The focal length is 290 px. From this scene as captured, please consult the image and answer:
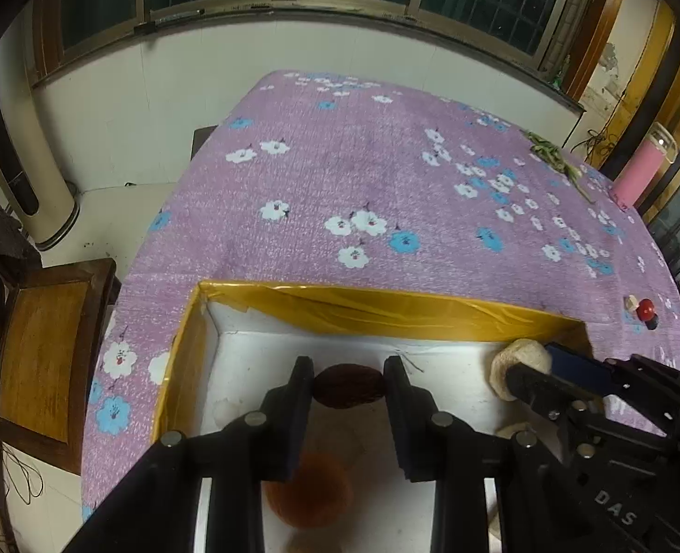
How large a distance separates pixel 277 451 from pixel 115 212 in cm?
159.8

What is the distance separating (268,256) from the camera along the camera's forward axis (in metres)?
0.172

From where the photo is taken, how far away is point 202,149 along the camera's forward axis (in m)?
0.227

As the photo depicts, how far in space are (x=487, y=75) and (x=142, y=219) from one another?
163.0cm

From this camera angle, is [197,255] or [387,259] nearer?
[197,255]

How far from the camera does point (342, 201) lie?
20.9 centimetres

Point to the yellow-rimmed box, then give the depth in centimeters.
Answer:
[351,308], 12.7 centimeters

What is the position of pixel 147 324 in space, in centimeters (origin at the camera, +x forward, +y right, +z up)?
(13.1, -10.7, -2.5)

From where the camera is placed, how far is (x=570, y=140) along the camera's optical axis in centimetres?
95.6

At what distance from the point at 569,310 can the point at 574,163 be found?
0.470 m

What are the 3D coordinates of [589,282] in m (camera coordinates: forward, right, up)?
(0.214, 0.261, -0.002)

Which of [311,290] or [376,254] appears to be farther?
[376,254]

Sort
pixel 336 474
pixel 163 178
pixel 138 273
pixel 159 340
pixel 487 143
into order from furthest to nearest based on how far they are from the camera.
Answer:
pixel 163 178, pixel 487 143, pixel 138 273, pixel 159 340, pixel 336 474

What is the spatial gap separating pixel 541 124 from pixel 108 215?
2.159m

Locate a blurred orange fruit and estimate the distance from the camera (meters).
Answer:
(310,491), 0.094 meters

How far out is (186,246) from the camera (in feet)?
0.536

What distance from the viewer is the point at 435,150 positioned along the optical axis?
282 millimetres

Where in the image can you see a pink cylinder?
[637, 175]

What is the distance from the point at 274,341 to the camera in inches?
5.56

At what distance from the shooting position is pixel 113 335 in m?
0.123
